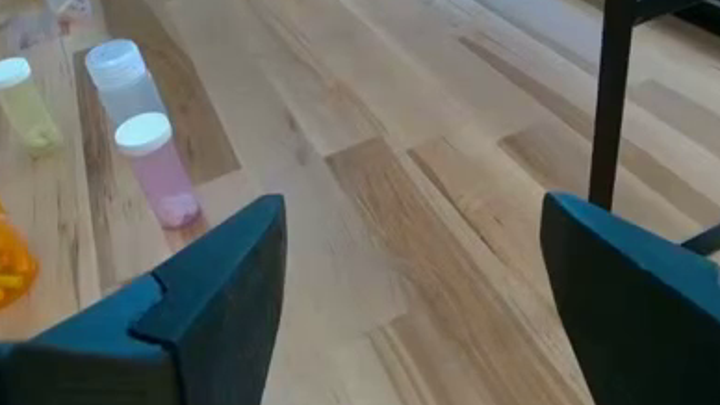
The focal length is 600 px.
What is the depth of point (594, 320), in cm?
8.6
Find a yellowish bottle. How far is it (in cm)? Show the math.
Pixel: (10, 73)
Edge pixels: (0, 62), (45, 152)
Size in pixels = sqrt((45 - 0)^2 + (152 - 62)^2) = 101 px
Real size ≈ 6.4 cm
Depth = focal length * real size / size in pixels = 600 * 6.4 / 101 = 38.0 cm
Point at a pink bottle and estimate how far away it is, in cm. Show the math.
Pixel: (145, 143)
Edge pixels: (137, 181), (179, 161)
Size in pixels = sqrt((179 - 137)^2 + (181 - 161)^2) = 47 px
Real size ≈ 2.3 cm
Depth = focal length * real size / size in pixels = 600 * 2.3 / 47 = 29.4 cm
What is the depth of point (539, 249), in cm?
28.2
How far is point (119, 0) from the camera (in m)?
0.581
